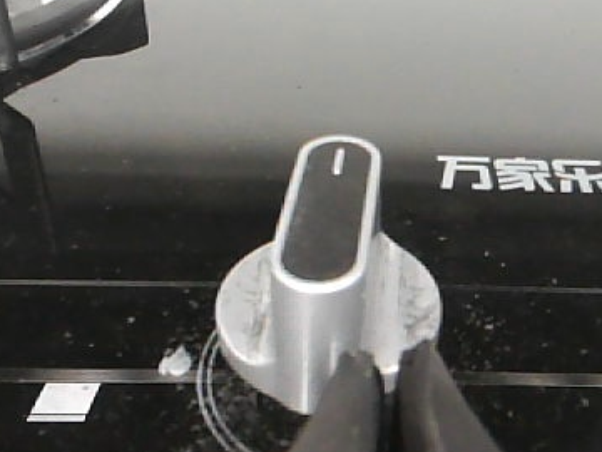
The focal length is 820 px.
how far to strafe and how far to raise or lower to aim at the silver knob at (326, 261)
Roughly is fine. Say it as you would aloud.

Ten millimetres left; twelve millimetres up

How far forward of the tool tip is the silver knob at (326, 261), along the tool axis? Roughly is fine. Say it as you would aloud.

Twenty-two millimetres

